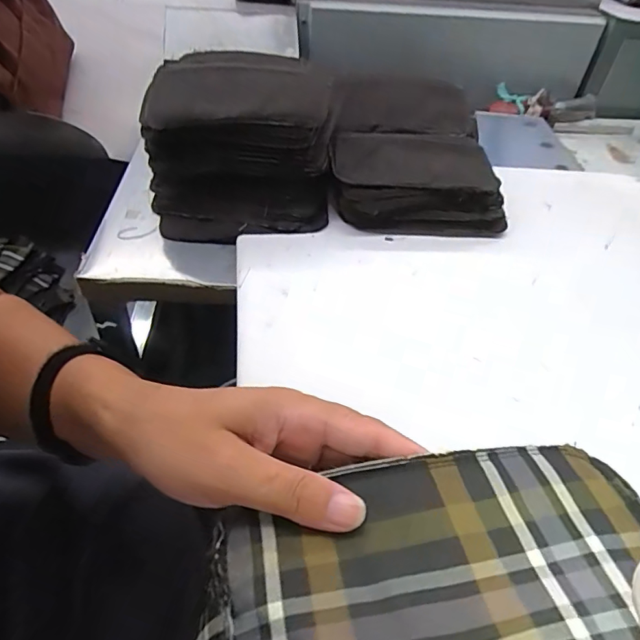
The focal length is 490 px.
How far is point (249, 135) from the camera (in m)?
0.498
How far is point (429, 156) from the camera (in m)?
0.600
